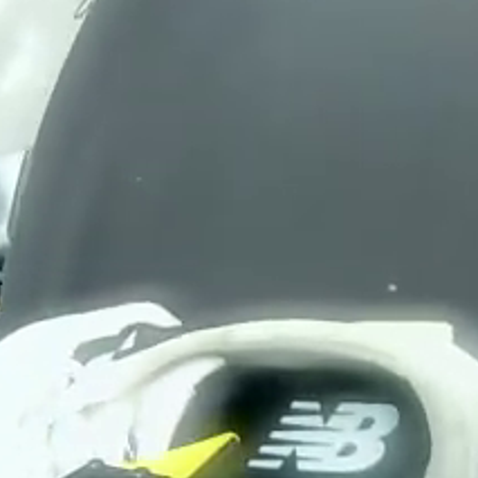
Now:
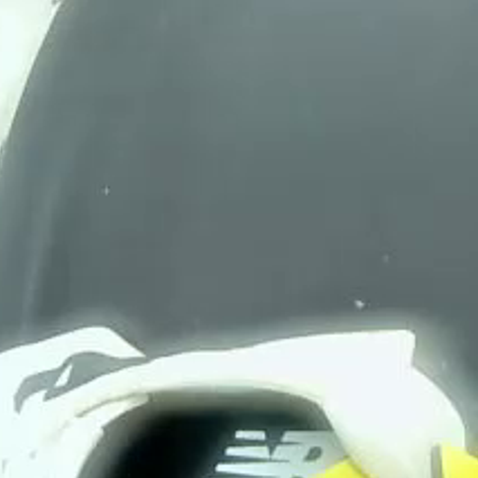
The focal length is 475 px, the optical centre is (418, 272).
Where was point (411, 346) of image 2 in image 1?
[450, 330]
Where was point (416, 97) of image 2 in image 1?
[445, 93]
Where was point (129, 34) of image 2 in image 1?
[160, 36]
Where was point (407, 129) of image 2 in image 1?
[437, 123]
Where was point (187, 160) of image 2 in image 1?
[221, 154]
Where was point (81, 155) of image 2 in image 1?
[114, 151]
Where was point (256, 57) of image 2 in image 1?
[288, 56]
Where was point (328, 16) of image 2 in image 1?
[357, 18]
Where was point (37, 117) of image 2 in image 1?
[68, 115]
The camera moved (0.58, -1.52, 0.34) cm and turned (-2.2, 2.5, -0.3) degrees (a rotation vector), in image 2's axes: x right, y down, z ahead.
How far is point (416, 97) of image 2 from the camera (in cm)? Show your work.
In image 1: (445, 93)
Lens distortion: too large to triangulate
Depth ≈ 25.2 cm
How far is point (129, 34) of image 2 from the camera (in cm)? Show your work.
In image 1: (160, 36)
Lens distortion: too large to triangulate
Depth ≈ 25.2 cm
